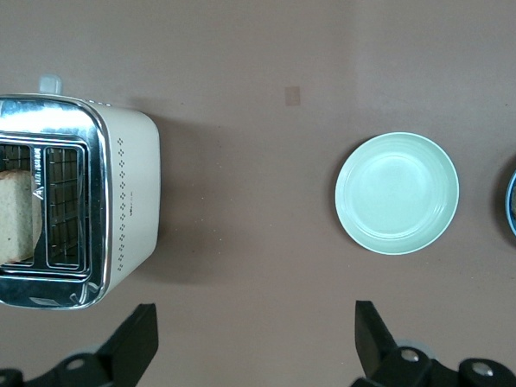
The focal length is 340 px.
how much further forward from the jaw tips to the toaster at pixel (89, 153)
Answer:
0.206 m
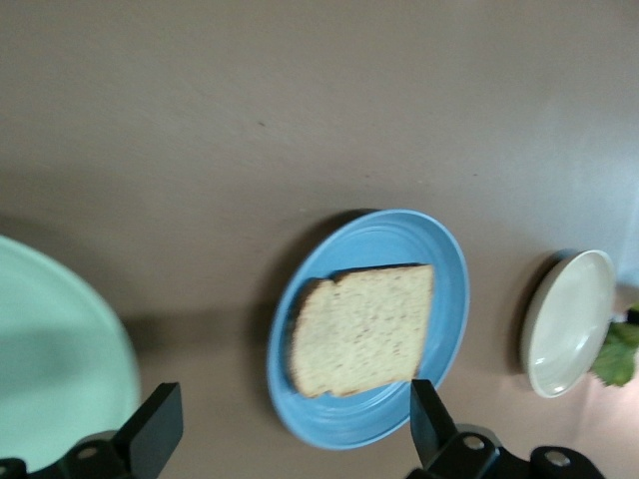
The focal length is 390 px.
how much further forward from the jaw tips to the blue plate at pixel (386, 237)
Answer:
0.155 m
